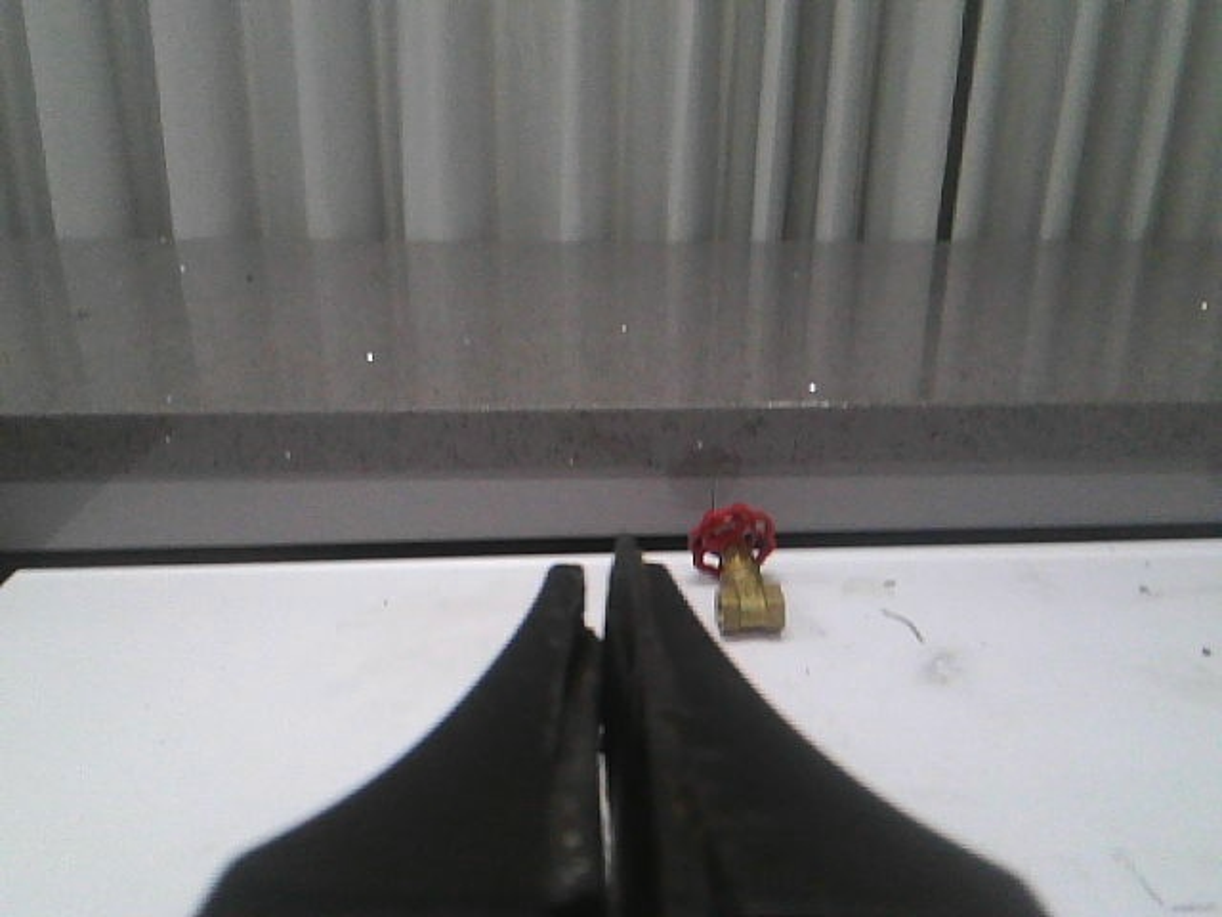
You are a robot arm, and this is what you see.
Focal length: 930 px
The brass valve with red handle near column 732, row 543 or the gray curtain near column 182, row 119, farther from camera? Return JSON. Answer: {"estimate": "gray curtain"}
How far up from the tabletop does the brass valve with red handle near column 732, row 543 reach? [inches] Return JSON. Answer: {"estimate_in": 1.8}
